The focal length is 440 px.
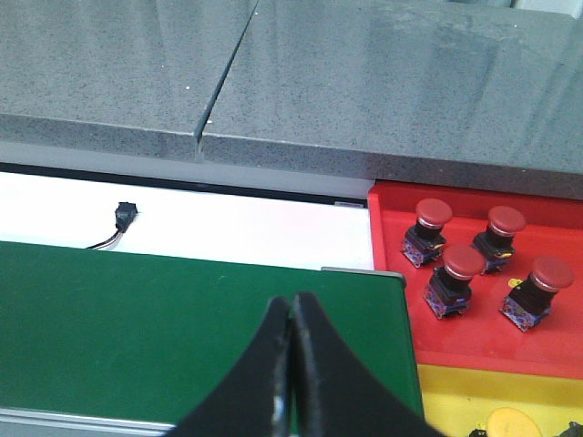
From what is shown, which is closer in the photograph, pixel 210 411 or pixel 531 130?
pixel 210 411

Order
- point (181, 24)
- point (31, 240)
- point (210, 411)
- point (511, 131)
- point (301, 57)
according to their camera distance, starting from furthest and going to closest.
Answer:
1. point (181, 24)
2. point (301, 57)
3. point (511, 131)
4. point (31, 240)
5. point (210, 411)

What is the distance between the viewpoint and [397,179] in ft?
1.80

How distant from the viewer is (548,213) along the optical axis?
0.56 m

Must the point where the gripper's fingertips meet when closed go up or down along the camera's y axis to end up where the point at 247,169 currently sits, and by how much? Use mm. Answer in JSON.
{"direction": "up", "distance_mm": 82}

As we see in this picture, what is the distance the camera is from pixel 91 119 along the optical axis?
1.732ft

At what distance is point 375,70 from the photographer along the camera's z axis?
694mm

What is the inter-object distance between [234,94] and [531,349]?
1.497 feet

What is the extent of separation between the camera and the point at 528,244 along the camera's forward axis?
55.7 centimetres

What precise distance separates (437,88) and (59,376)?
589 mm

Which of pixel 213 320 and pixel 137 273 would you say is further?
pixel 137 273

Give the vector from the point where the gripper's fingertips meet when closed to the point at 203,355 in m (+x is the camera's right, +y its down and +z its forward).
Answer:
(-0.071, 0.082, 0.229)

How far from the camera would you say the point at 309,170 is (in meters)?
0.55

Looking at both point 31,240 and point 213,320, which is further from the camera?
point 31,240

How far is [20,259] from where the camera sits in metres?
0.40

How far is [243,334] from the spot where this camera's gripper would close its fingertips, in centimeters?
25.8

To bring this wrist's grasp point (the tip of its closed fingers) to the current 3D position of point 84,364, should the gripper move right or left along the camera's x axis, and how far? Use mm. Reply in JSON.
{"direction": "left", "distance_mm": 157}

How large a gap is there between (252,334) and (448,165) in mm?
311

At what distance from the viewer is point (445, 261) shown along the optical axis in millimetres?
428

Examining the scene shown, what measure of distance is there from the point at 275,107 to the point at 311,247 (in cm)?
19.0

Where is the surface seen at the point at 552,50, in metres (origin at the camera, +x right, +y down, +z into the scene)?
(0.466, -0.286, 0.814)

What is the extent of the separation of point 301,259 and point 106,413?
262 millimetres

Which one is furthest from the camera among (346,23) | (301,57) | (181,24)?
(346,23)

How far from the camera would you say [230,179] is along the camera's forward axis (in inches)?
23.18

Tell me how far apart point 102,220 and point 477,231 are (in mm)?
463

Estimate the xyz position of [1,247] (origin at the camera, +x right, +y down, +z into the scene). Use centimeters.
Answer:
(-26.7, 3.5, 40.9)

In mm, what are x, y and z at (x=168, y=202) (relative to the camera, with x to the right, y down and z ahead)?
(-161, -8, 568)
